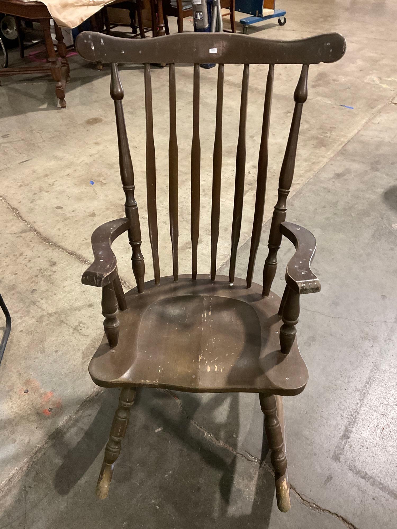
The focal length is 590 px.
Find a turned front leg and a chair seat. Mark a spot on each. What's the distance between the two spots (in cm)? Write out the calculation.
Turned front leg: at (276, 450), depth ≈ 161.7 cm
Chair seat: at (200, 340), depth ≈ 155.2 cm
Gap across the image ≈ 37.4 cm
Depth gap = 161.7 − 155.2 = 6.5 cm
Total distance = √(gap across the image² + depth gap²) = √(37.4² + 6.5²) = 38.0 cm
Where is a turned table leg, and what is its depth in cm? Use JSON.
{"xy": [53, 62], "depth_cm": 355.2}
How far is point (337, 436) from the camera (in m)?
1.80
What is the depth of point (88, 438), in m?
1.79
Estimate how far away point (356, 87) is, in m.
4.01
